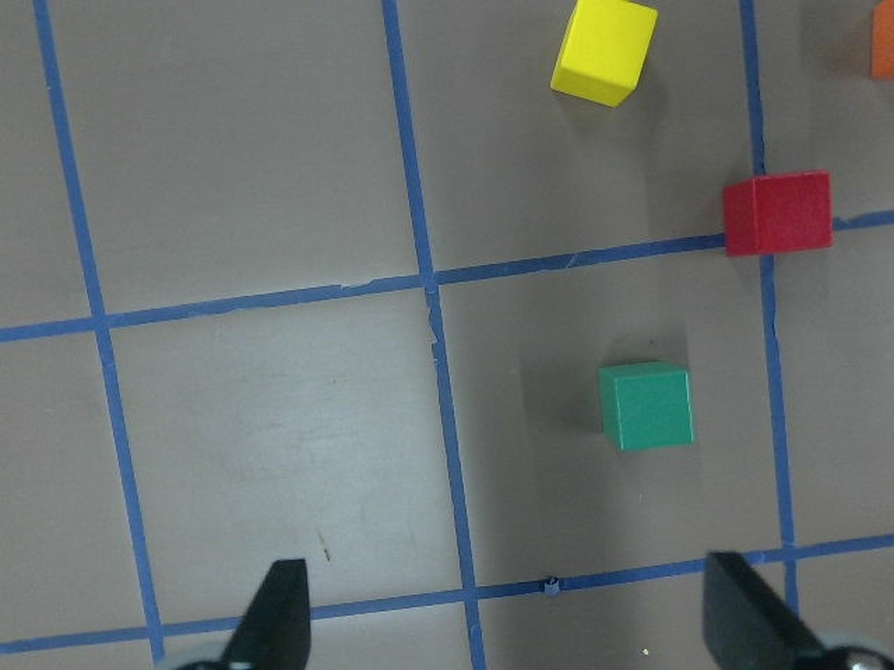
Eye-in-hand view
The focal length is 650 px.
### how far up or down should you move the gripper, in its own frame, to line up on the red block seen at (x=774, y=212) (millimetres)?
109 mm up

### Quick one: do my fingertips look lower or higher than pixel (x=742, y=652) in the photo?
higher

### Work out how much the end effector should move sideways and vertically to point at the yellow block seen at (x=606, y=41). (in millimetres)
82 mm to the right, then 212 mm up

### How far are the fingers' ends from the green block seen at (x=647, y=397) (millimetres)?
about 284 mm

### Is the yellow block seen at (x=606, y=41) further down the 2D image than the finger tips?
no

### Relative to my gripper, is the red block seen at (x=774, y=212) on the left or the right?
right

